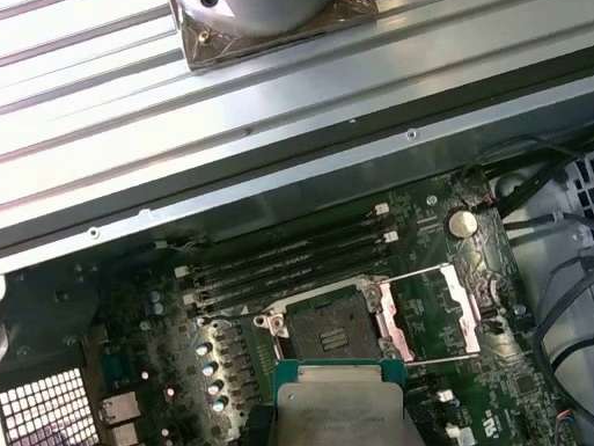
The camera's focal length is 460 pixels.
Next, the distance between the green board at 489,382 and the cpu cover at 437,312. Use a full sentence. The distance from the green board at 489,382 to the cpu cover at 437,312 is 62 millimeters.
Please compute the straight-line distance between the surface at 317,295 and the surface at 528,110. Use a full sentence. As the crow flies, the surface at 317,295 to the surface at 528,110 is 190 millimeters.
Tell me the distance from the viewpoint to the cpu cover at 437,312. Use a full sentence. The cpu cover at 437,312 has a depth from the camera of 325 millimeters.
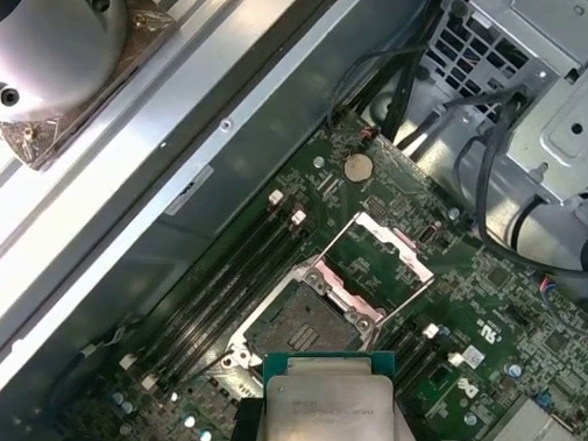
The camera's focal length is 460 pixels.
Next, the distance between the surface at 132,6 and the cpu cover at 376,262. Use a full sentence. The distance from the surface at 132,6 to the cpu cover at 376,262 is 268 millimeters.
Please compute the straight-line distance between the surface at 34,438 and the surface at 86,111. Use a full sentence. As the crow flies, the surface at 34,438 to the surface at 86,111 is 229 millimeters.
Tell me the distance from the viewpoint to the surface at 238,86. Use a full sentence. The surface at 238,86 has a depth from the camera of 180 millimeters.
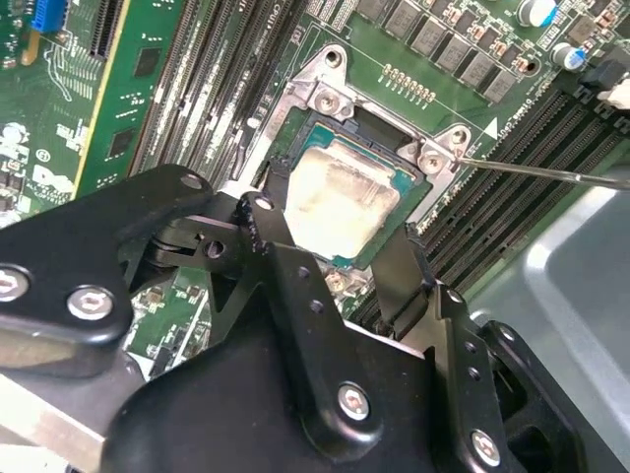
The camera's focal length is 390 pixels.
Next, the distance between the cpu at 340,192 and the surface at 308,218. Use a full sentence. The distance from the cpu at 340,192 to the surface at 308,218 is 17 millimeters.
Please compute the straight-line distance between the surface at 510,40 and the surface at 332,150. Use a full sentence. As the crow flies, the surface at 510,40 to the surface at 332,150 is 70 millimeters.
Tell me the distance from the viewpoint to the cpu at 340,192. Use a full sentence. The cpu at 340,192 has a depth from the camera of 154 millimeters.
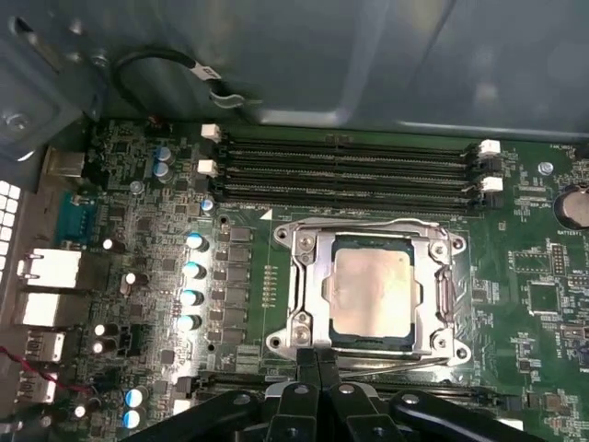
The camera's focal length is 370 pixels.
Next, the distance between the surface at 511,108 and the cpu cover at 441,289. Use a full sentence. The distance from the surface at 511,108 to the cpu cover at 441,289 is 98 millimeters.
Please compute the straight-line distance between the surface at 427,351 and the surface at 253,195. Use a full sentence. As the crow flies, the surface at 427,351 to the surface at 253,195 is 118 millimeters.
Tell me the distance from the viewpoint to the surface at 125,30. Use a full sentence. The surface at 125,30 has a depth from the camera of 145 millimeters.
